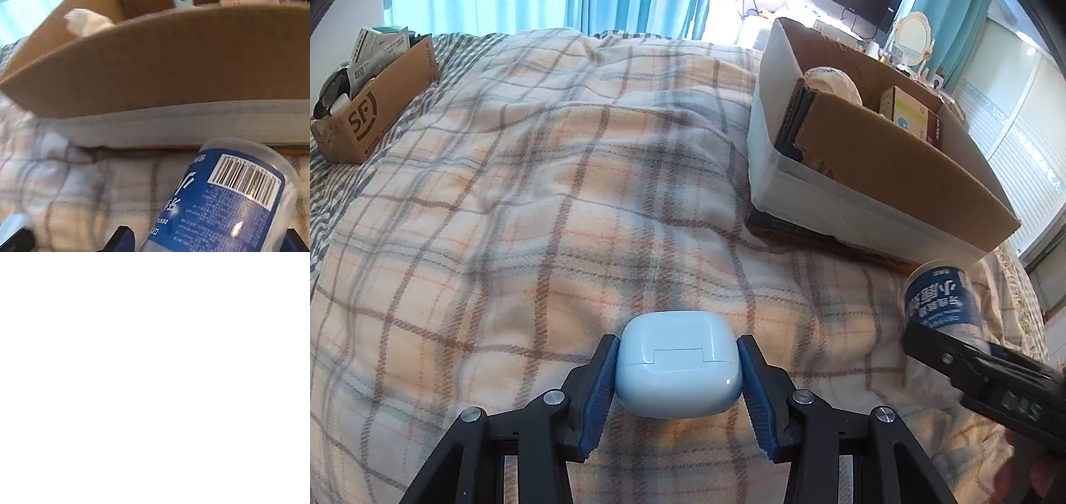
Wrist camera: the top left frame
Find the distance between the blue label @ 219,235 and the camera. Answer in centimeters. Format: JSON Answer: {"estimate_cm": 7}
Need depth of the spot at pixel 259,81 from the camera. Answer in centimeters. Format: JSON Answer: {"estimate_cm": 8}
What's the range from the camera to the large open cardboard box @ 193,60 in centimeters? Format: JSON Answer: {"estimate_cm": 8}
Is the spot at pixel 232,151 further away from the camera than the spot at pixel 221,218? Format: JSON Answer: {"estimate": true}
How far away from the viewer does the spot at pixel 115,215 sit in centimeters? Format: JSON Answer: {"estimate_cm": 16}
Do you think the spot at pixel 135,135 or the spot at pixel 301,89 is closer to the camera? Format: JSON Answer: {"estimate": "spot at pixel 301,89"}
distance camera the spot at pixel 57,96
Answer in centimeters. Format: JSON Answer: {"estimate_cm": 12}
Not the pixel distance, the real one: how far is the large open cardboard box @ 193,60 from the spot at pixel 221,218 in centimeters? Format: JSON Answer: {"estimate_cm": 6}
